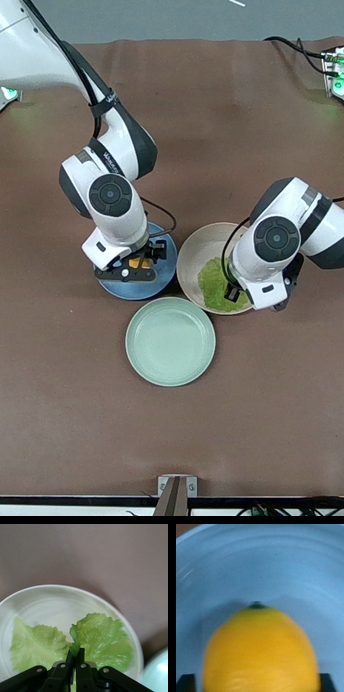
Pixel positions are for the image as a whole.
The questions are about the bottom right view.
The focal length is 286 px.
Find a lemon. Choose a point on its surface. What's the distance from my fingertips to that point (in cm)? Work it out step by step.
Where the fingertips would meet: at (255, 684), depth ≈ 16.4 cm
Lemon: at (260, 679), depth ≈ 12.2 cm
Ahead = object depth - fingertip depth = 12.2 - 16.4 = -4.2 cm
Right of the fingertips ≈ 0.5 cm
Down from the fingertips ≈ -1.7 cm
Distance = √(ahead² + right² + down²) = √((-4.2)² + 0.5² + (-1.7)²) = 4.6 cm
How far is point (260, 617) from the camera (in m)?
0.14
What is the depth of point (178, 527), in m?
0.17
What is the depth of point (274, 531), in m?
0.16
